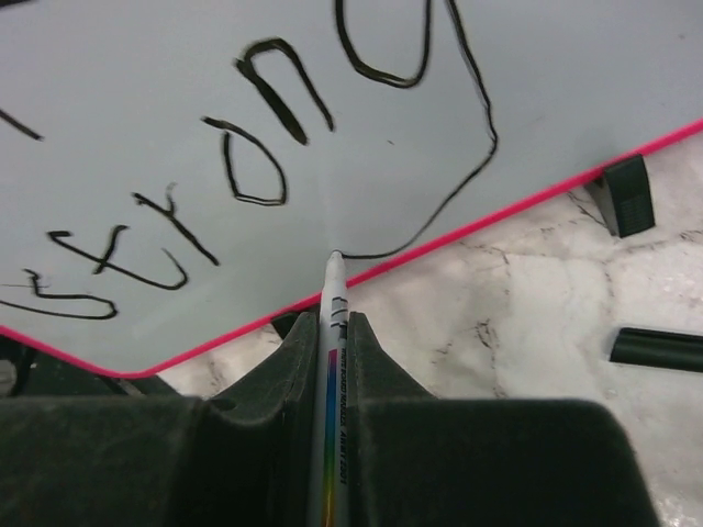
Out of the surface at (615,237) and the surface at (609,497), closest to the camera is the surface at (609,497).
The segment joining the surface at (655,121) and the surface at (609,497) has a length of 15.3 centimeters.
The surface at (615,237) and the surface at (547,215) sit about 2.8 centimeters from each other.
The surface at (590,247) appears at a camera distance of 18.3 centimeters.
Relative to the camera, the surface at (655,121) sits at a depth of 14.1 centimeters.
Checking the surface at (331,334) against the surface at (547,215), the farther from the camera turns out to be the surface at (547,215).
